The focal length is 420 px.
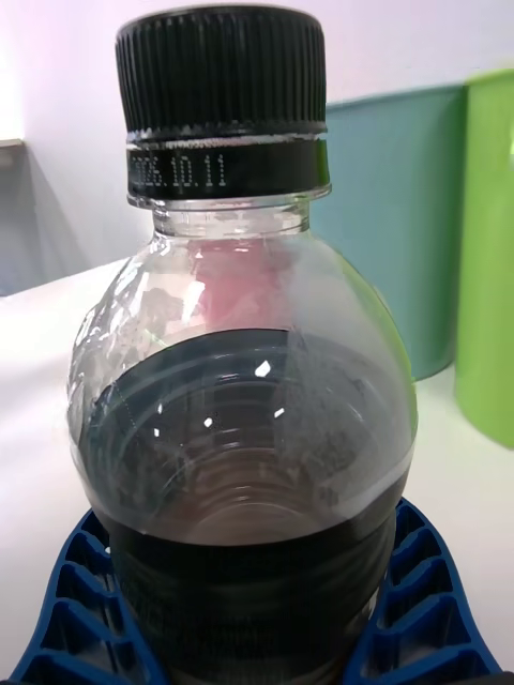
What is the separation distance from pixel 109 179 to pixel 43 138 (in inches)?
15.54

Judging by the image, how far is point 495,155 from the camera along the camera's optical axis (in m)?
0.223

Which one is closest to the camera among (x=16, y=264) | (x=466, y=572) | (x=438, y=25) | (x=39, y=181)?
(x=466, y=572)

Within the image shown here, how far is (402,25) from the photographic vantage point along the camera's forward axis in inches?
16.86

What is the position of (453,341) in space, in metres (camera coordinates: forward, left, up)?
(0.371, -0.178, 0.003)

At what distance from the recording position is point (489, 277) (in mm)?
249

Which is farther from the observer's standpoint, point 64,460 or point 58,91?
point 58,91

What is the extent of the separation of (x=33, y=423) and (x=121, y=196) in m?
0.765

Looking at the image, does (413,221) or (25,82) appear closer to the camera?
(413,221)

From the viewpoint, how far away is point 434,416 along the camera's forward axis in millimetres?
322

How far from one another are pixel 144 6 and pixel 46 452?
755 mm

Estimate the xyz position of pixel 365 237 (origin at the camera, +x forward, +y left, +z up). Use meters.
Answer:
(0.310, -0.083, 0.080)

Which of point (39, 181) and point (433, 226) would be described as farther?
point (39, 181)

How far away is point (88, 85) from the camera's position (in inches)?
36.59

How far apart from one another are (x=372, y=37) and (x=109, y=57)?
0.607 m

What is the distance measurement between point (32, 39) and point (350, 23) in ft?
3.133

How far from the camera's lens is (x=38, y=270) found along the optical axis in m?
1.816

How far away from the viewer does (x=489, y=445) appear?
11.25 inches

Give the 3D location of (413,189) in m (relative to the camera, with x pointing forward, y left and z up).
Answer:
(0.293, -0.113, 0.110)

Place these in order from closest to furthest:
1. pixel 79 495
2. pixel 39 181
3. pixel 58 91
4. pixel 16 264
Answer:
pixel 79 495 → pixel 58 91 → pixel 39 181 → pixel 16 264

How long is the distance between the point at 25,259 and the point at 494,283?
2069 mm

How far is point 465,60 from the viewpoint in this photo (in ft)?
1.313

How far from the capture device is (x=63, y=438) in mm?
367
